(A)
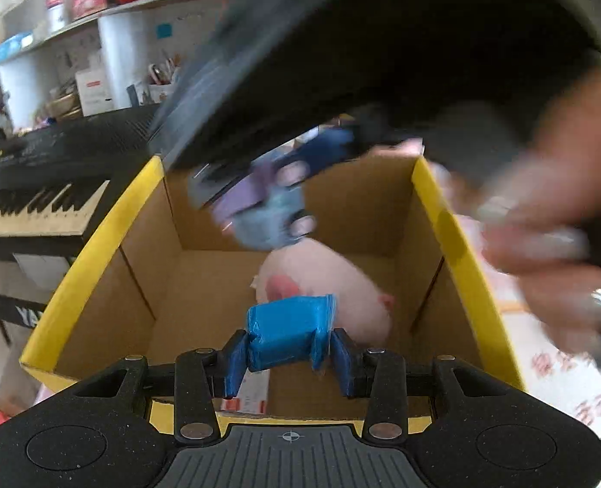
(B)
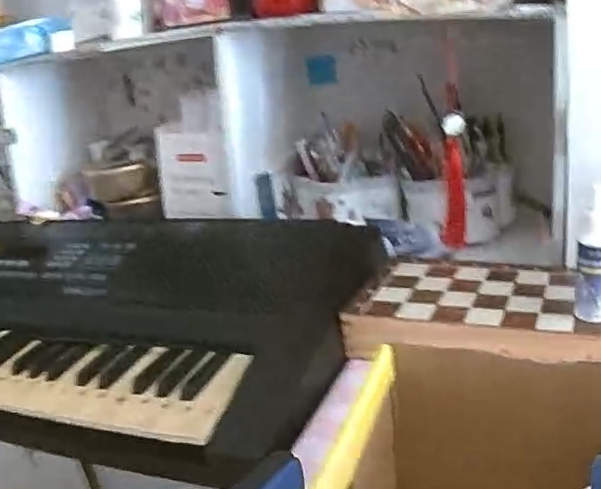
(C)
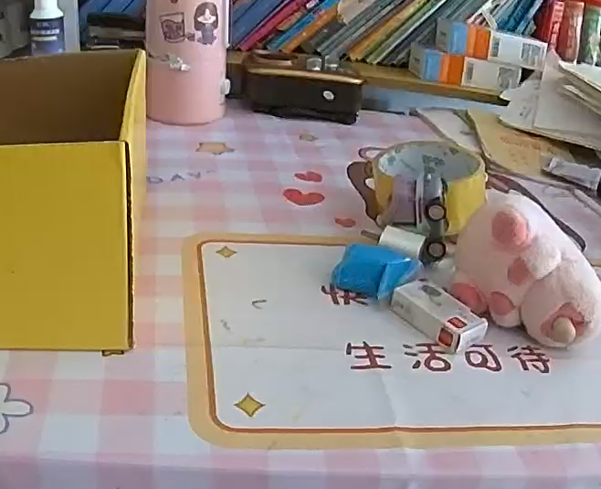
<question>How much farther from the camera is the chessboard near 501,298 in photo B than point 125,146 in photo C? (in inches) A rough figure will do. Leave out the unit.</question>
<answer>11</answer>
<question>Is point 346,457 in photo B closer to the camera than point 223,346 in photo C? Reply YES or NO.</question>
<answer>YES</answer>
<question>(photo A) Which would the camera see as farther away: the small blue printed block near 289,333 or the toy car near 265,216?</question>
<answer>toy car</answer>
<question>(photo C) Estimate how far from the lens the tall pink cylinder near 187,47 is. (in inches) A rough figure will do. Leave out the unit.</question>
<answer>26</answer>
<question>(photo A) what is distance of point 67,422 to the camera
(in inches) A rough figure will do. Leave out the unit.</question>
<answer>2</answer>
